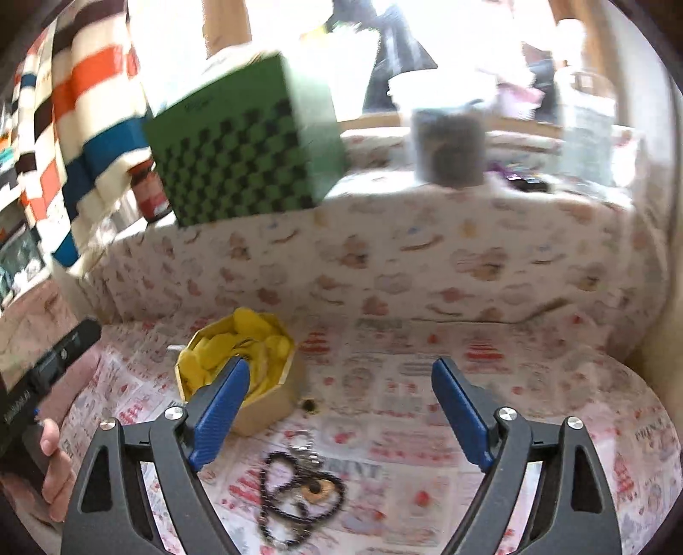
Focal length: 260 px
Is distance camera to the grey jar near x=453, y=150 smaller than 0.3 metres? Answer yes or no. Yes
